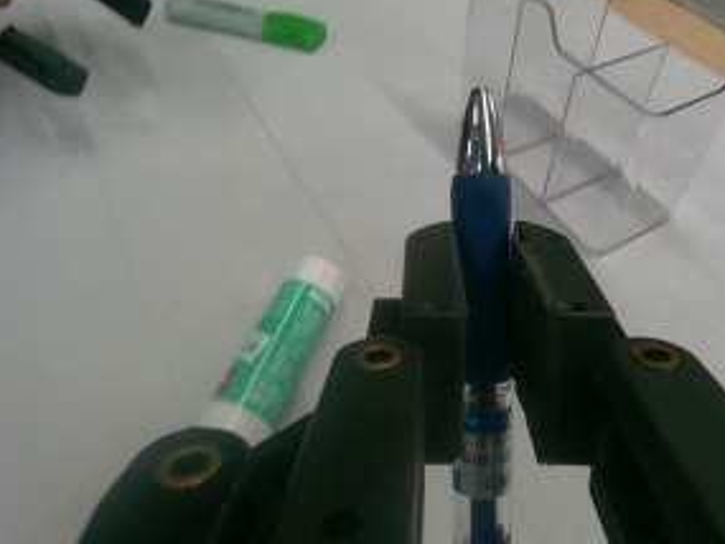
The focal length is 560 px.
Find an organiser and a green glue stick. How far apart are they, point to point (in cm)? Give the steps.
Organiser: at (609, 67), depth ≈ 24.7 cm
Green glue stick: at (245, 408), depth ≈ 19.0 cm
Difference across the image ≈ 19.7 cm
Depth difference = 24.7 - 19.0 = 5.7 cm
Straight-line distance = sqrt(difference across the image^2 + depth difference^2) = sqrt(19.7^2 + 5.7^2) = 20.5 cm
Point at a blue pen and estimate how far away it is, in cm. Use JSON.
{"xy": [482, 181], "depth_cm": 9.1}
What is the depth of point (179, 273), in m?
0.256
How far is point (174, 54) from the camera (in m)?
0.375
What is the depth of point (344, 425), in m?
0.056
